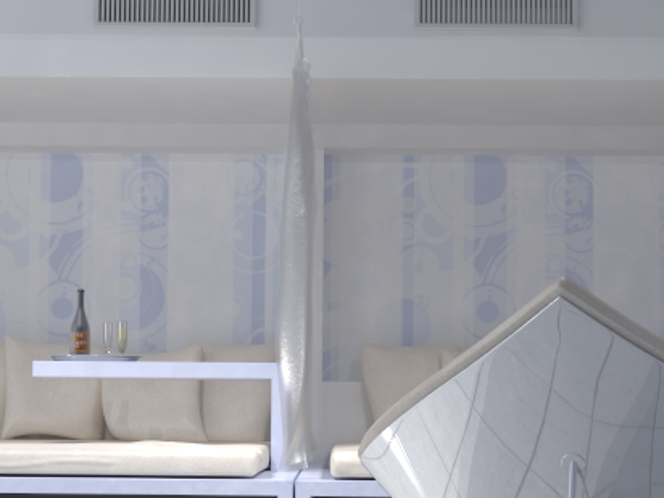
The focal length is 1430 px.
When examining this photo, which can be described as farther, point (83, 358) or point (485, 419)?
point (83, 358)

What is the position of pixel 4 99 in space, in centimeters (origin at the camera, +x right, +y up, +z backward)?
(-154, 70, -675)

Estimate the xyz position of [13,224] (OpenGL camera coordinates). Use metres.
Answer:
(-1.66, 0.12, -7.44)

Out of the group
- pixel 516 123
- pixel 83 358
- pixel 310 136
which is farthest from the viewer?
pixel 516 123

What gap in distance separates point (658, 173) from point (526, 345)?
542cm

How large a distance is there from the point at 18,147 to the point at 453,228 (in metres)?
2.27

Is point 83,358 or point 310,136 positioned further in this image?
point 83,358

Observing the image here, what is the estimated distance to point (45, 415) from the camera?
272 inches

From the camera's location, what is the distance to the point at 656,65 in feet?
20.7

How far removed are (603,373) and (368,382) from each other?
4.86 meters

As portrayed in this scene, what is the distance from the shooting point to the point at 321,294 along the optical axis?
7.19 m

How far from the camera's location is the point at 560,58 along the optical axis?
6304mm

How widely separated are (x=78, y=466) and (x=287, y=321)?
928mm

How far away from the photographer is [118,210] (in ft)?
24.4

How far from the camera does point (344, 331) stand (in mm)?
7370

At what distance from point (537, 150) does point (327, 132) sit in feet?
3.50

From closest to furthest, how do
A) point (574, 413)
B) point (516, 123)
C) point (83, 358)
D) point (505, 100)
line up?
point (574, 413)
point (83, 358)
point (505, 100)
point (516, 123)

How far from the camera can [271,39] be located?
632 cm

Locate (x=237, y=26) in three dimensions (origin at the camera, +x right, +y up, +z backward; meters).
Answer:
(-0.41, 0.96, -6.30)

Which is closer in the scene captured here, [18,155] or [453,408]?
[453,408]

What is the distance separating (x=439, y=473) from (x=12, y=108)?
4.97m

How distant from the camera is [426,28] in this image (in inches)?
248

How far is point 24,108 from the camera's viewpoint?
6.96m
